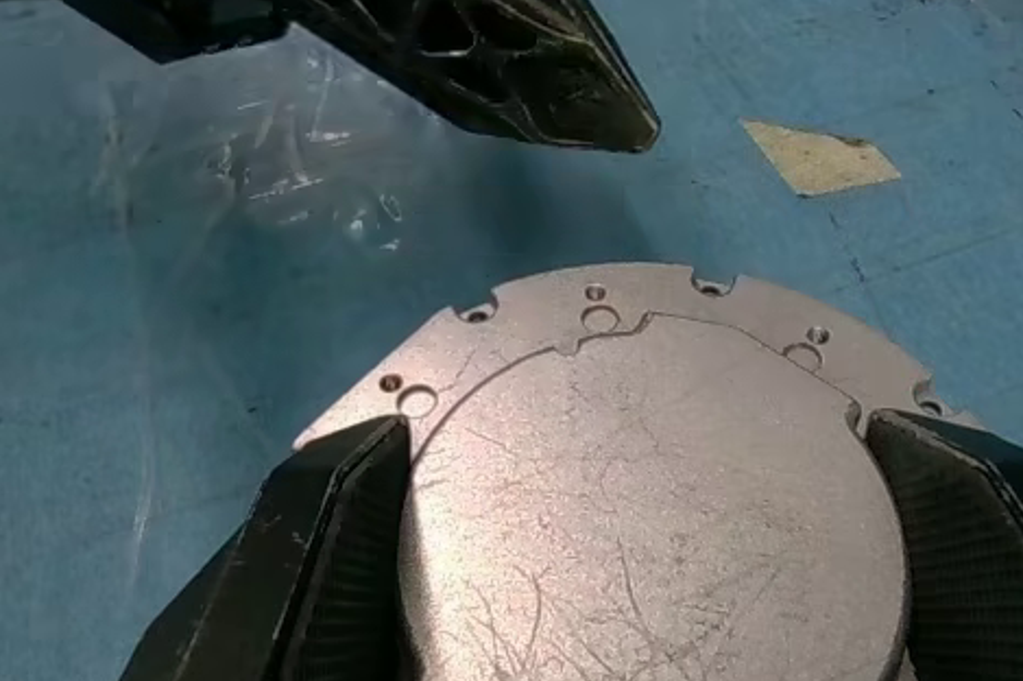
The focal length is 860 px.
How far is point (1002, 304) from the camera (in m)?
0.164
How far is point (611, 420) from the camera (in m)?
0.100
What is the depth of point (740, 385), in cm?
10.3
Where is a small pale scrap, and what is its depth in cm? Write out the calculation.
Position in the image: (816, 162)
Endpoints: (767, 156), (896, 178)
Apparent size = √((896 − 767)² + (178 − 156)²) = 131 px
Physical size ≈ 2.8 cm
Distance = focal length × physical size ÷ apparent size = 860 × 2.8 ÷ 131 = 18.4 cm
